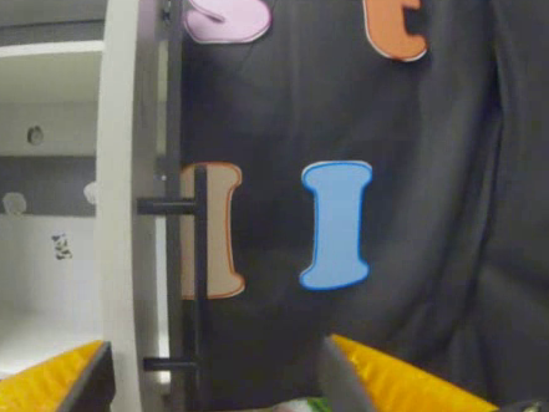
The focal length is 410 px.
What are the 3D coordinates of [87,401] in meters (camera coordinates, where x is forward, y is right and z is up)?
(0.118, -0.065, -0.083)

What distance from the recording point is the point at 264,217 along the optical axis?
32.61 inches

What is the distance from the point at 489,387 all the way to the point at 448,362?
0.159 metres

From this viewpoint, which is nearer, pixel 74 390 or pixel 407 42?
pixel 74 390

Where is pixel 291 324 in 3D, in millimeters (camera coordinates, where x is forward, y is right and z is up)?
(866, 45, -303)

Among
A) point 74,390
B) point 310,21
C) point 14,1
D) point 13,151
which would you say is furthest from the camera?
point 310,21

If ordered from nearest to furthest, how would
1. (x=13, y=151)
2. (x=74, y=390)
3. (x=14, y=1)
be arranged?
(x=74, y=390)
(x=14, y=1)
(x=13, y=151)

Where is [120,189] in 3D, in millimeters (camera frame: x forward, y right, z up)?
(166, -68, 8)

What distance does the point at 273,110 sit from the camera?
818mm

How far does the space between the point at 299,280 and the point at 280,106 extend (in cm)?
42.8

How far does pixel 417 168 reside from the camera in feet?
2.931

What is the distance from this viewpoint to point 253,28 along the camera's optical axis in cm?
80.0

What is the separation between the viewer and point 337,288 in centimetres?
88.2

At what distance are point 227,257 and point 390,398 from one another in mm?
710

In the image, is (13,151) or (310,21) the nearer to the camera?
(13,151)

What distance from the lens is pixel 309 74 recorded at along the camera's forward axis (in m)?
0.829

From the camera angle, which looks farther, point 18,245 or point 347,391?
point 18,245

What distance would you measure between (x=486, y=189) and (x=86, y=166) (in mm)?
919

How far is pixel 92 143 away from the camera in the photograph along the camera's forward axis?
0.676m

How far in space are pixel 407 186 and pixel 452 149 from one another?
0.487 feet

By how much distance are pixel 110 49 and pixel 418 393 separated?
20.9 cm

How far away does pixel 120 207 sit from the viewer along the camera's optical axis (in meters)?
0.166

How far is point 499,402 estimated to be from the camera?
0.826 metres
